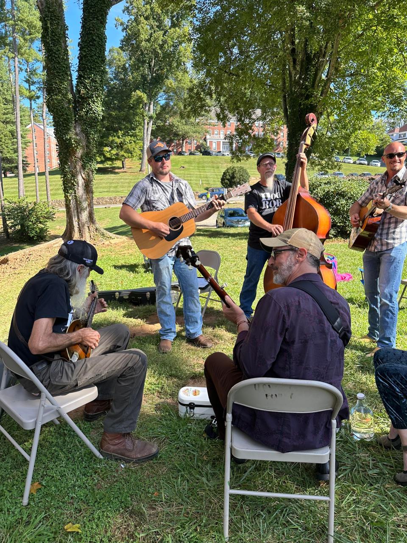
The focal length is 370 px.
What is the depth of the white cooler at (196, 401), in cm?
316.6
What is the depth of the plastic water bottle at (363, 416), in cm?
304.3
